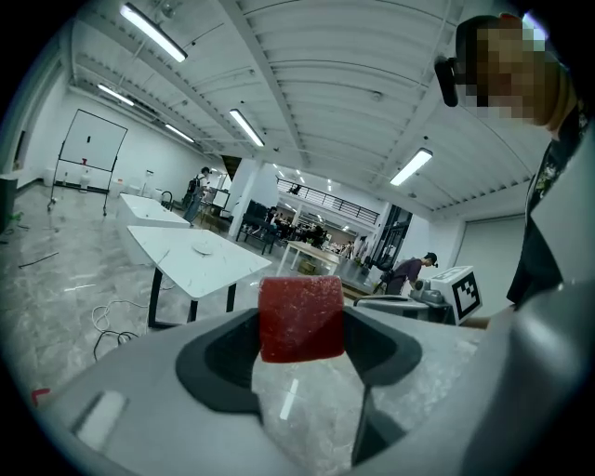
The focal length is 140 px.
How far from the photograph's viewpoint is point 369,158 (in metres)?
2.460

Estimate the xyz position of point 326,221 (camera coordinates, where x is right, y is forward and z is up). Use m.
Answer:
(1.063, 5.312, 0.665)

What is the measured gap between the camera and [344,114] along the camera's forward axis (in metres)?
1.653

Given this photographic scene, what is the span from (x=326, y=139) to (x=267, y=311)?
3.173 meters

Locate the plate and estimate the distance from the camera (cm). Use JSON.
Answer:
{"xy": [203, 246], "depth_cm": 76.3}

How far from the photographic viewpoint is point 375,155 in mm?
2303

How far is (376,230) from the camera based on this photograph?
192.89 inches

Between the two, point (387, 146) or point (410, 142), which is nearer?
point (410, 142)

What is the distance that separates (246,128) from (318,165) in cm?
208.4

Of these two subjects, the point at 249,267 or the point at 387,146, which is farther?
the point at 387,146

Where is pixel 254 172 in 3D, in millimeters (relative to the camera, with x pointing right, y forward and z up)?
(-1444, 4148, 2144)

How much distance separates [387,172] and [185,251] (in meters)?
3.393

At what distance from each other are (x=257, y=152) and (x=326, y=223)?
11.857 ft

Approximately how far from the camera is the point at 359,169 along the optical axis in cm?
310.3

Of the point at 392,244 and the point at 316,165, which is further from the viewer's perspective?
the point at 392,244

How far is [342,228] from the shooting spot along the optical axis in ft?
17.176

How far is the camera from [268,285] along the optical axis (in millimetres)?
104

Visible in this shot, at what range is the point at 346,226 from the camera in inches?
203.68
